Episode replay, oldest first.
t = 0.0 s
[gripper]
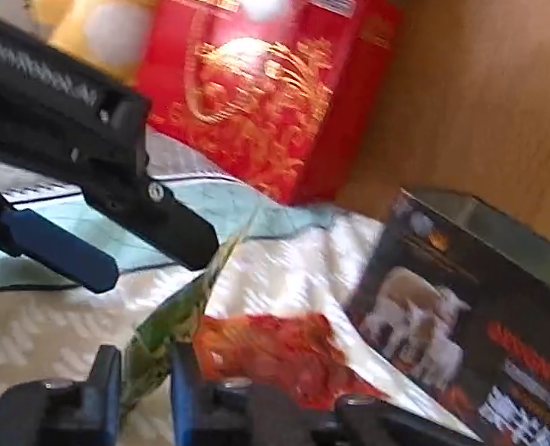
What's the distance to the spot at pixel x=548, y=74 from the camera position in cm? approx. 42.9 cm
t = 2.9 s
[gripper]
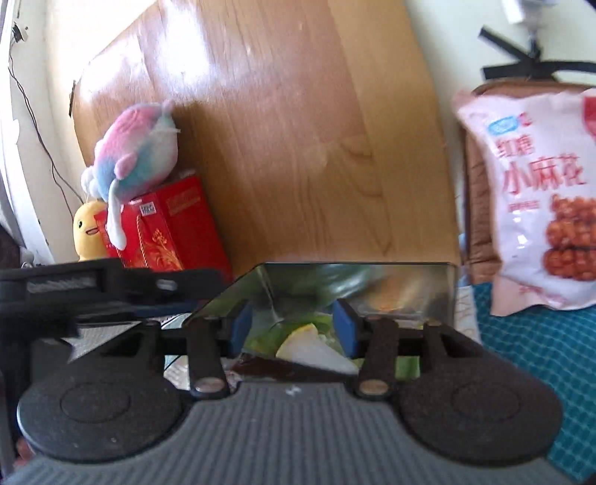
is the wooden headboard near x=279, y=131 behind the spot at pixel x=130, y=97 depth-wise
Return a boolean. false
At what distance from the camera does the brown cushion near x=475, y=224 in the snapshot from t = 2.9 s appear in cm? approx. 29.6 cm
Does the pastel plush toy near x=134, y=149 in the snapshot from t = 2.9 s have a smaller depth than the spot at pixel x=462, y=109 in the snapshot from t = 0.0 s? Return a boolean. true
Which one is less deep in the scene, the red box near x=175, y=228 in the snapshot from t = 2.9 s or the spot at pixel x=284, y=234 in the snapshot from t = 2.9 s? the red box near x=175, y=228 in the snapshot from t = 2.9 s
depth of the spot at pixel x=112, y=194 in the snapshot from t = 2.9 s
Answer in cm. approx. 30.4 cm
